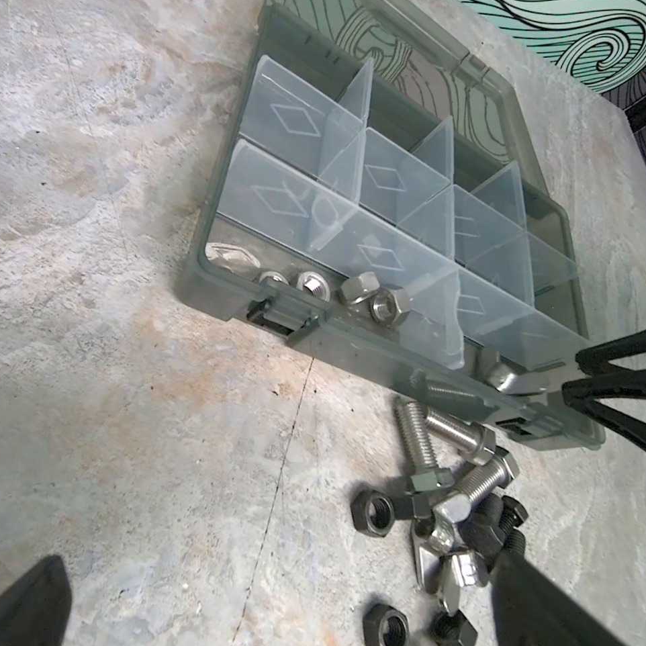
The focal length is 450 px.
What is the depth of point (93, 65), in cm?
26.6
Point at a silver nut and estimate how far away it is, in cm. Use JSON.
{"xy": [360, 287], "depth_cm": 27.8}
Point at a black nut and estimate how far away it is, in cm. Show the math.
Location: (382, 623)
Edges: (363, 620), (408, 642)
Apparent size = sqrt((408 - 363)^2 + (642 - 620)^2) = 50 px
True size ≈ 2.6 cm
Distance from the camera = focal length * true size / apparent size = 450 * 2.6 / 50 = 23.4 cm
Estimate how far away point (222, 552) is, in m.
0.209
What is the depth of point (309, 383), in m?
0.264
